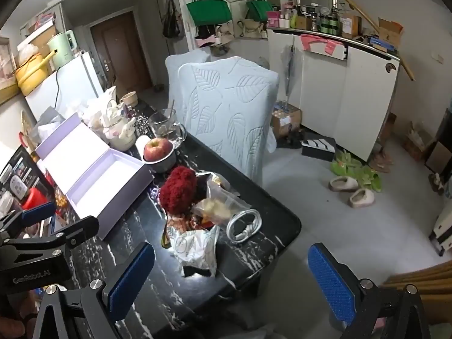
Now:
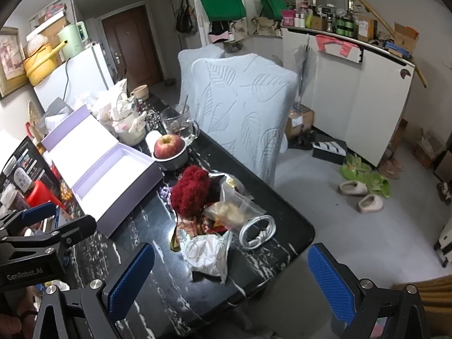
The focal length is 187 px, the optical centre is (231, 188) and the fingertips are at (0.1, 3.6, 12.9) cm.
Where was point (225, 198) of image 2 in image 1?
[211, 194]
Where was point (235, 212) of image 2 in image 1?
[221, 207]
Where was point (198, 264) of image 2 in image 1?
[188, 258]
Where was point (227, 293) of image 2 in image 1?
[218, 286]
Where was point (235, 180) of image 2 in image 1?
[220, 178]
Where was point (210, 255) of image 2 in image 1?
[199, 249]
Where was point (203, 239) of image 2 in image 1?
[191, 234]
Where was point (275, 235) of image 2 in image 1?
[261, 228]
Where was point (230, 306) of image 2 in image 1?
[222, 299]
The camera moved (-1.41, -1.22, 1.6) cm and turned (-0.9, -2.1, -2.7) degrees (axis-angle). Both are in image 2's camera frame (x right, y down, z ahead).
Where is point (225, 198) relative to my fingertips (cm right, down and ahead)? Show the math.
Same point in image 1: (211, 194)
Lens distortion: small
With the camera's turn undone = (211, 194) rotated by (0.9, 2.1, 2.7) degrees = (218, 190)
Disparity in y = 190 - 198 = -8 px, too small to triangulate
Depth by eye ≈ 32.3 cm
Right of the camera ≈ -0.9 cm
Down from the camera ≈ 1.6 cm
Offset = (right, down, depth) - fingertips = (-0.9, 1.6, 32.3) - (0.1, 3.6, 12.9) = (-1.0, -2.0, 19.4) cm
If I closed now, would that point be between the fingertips? no
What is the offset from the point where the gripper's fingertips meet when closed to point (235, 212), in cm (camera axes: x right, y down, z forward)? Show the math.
Same point in image 1: (221, 207)
Lens distortion: small
With the camera's turn undone = (221, 207) rotated by (0.9, 2.1, 2.7) degrees = (227, 204)
Disparity in x = 227 - 235 = -8 px, too small to triangulate
Depth by eye ≈ 32.1 cm
Right of the camera ≈ 0.8 cm
Down from the camera ≈ 4.0 cm
Offset = (right, down, depth) - fingertips = (0.8, 4.0, 32.1) - (0.1, 3.6, 12.9) = (0.7, 0.4, 19.2) cm
If I closed now, would that point be between the fingertips? no
